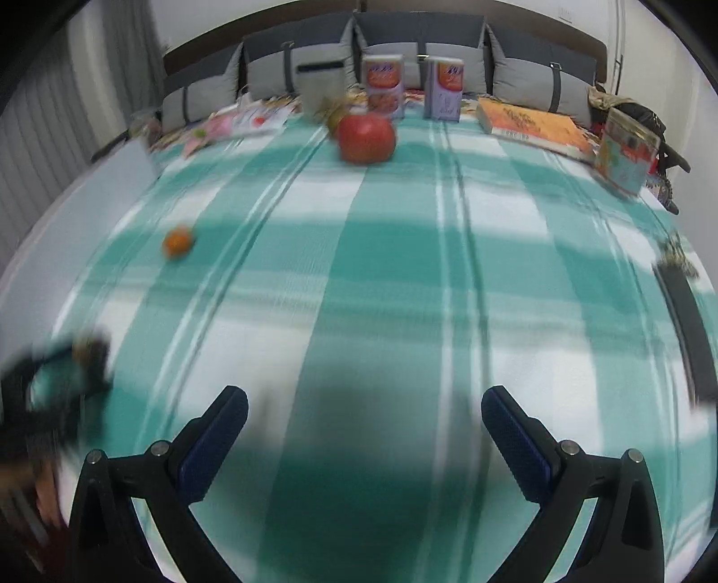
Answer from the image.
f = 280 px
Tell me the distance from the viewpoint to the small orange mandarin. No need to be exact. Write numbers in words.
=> two hundred two millimetres
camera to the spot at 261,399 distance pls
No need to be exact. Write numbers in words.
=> one hundred thirty-five millimetres
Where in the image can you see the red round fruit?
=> 366,137
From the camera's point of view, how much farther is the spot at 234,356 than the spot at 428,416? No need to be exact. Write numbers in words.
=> twenty-seven millimetres
